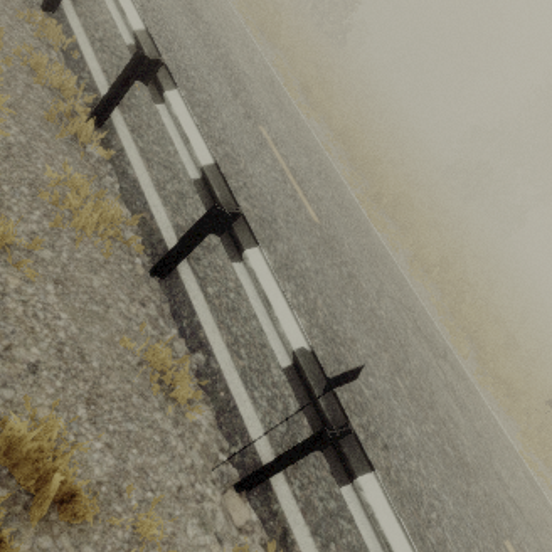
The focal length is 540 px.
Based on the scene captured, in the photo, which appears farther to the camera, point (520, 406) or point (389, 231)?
point (389, 231)

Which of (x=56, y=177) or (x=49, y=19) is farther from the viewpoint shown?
(x=49, y=19)

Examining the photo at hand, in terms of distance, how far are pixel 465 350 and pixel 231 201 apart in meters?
8.94

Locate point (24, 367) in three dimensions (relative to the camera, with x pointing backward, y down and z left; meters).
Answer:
(-3.19, 0.57, 1.53)

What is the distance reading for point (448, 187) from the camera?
32.0 meters

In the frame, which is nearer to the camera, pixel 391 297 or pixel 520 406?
pixel 391 297

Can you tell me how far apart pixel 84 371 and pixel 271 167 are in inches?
228

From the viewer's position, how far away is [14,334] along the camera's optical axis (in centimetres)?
331

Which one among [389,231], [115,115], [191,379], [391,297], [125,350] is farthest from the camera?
[389,231]

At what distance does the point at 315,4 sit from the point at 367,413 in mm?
32552

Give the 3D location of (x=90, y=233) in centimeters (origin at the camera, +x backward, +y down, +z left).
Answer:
(-449, -33, 154)

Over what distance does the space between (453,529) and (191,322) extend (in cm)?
353

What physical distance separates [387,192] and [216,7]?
611 cm

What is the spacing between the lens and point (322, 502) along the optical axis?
419 cm

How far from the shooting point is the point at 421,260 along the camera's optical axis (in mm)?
14086

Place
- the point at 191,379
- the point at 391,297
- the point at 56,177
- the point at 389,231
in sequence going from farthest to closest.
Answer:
the point at 389,231
the point at 391,297
the point at 56,177
the point at 191,379

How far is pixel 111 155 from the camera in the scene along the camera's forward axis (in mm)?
5605

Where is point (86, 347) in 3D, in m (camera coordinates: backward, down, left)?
(-3.68, 0.51, 1.32)

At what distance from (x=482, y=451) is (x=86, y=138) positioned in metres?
6.62

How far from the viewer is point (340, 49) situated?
3461 centimetres

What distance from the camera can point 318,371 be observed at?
3.96m

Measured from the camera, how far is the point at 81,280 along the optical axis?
411 centimetres

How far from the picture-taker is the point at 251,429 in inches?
165
